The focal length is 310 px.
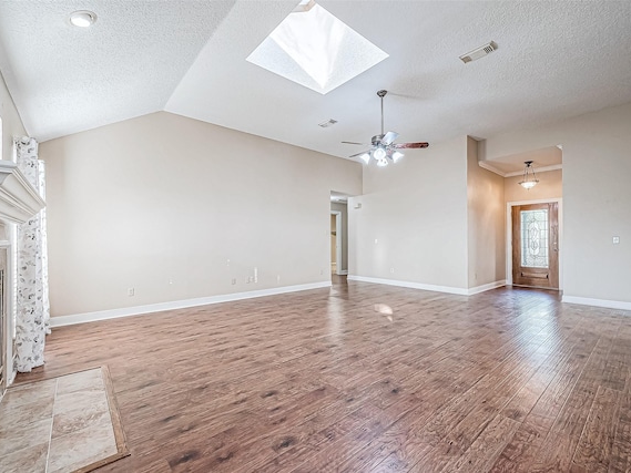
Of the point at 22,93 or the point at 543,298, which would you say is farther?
the point at 543,298

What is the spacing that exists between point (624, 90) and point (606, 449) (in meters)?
5.45

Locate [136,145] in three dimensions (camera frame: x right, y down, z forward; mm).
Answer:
(-2928, -1486, 4882)

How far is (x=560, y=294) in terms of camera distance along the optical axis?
7025 millimetres

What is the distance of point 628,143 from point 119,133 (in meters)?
8.33

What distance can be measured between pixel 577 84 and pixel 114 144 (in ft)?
22.7

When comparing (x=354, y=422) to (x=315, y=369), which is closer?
(x=354, y=422)

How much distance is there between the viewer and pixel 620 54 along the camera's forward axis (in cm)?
391

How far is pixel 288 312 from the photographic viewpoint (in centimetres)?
503

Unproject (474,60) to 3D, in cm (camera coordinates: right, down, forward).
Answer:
(193, -216, 388)

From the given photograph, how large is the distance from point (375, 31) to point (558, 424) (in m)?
3.74

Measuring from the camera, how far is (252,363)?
9.79ft

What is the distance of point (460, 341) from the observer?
3710mm

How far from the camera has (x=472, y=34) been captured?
342 centimetres

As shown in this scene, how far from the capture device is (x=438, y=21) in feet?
10.5

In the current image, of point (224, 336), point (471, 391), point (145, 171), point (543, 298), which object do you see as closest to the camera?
point (471, 391)

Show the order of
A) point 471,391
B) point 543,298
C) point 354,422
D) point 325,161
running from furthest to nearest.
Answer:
point 325,161
point 543,298
point 471,391
point 354,422

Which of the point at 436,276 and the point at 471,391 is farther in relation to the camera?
the point at 436,276

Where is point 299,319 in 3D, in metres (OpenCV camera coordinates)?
(-0.25, 1.25, 4.62)

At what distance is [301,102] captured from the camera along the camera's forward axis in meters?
4.92

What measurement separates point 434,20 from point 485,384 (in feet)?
11.3

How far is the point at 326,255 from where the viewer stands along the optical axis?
7797mm

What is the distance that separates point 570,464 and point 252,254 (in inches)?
213
